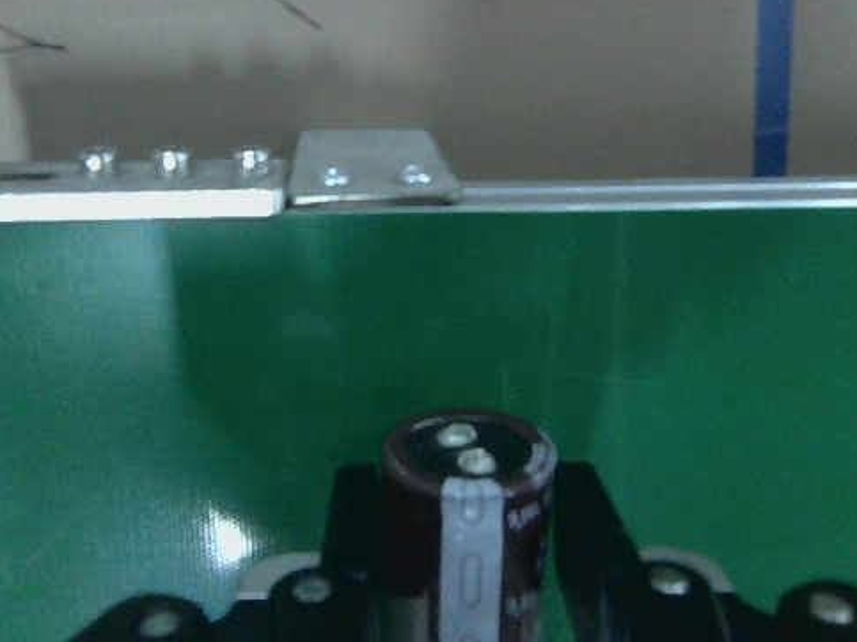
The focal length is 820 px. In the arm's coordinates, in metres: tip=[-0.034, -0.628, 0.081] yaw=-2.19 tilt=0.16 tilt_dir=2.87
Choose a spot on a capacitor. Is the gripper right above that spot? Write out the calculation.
Capacitor: pixel (453, 472)
Where the gripper would land: (464, 513)
Gap right in the picture ≈ -0.005 m
Gap up in the picture ≈ 0.022 m
Picture right, in the arm's axes = (cos(yaw), sin(yaw)) = (cos(-2.19), sin(-2.19)) = (-0.580, -0.814)
Picture up, in the arm's axes = (-sin(yaw), cos(yaw)) = (0.814, -0.580)
Move = gap right · picture right + gap up · picture up = -0.005 · (-0.580, -0.814) + 0.022 · (0.814, -0.580) = (0.021, -0.009) m
New position = tip + move = (-0.034, -0.628) + (0.021, -0.009) = (-0.013, -0.637) m
Length of the move = √(0.021² + (-0.009)²) = 0.023 m
Lined up (within 0.02 m)? 0.023 ≥ 0.02, so no
